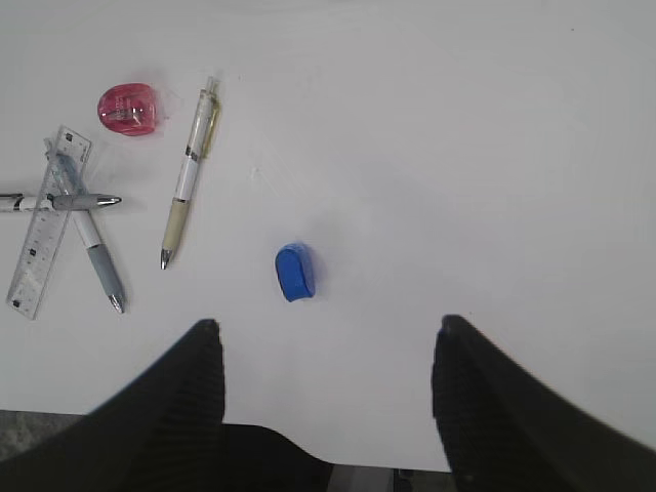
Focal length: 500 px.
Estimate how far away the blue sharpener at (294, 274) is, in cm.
34.5
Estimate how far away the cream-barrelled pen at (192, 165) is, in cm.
38.1
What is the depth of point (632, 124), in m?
0.34
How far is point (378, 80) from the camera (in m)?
0.36
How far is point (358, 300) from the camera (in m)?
0.37
